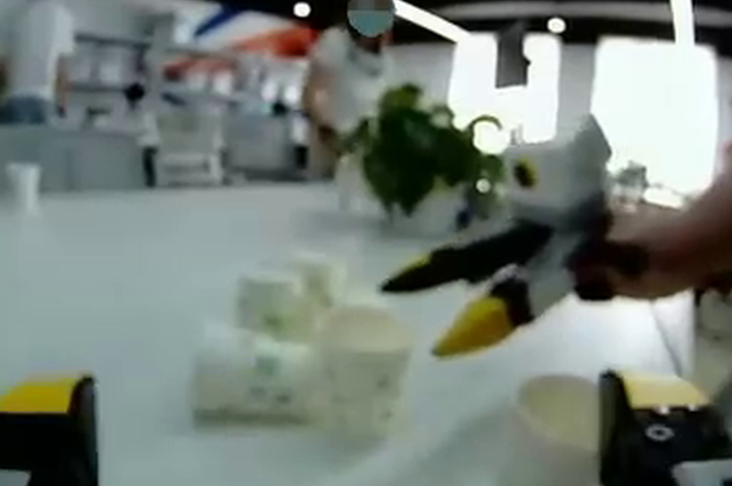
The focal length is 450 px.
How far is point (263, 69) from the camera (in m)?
5.852
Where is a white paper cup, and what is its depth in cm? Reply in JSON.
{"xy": [547, 474], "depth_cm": 16.1}
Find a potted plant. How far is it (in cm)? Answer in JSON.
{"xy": [427, 173], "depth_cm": 85.9}
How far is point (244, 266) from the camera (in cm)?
62.6
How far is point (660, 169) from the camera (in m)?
4.241
